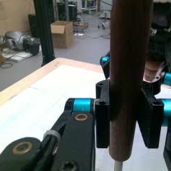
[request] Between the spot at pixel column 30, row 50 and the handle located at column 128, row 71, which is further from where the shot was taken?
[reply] My answer is the spot at pixel column 30, row 50.
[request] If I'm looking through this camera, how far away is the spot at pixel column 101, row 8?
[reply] Approximately 16.6 feet.
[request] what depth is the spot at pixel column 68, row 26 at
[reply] I'd say 8.7 feet.
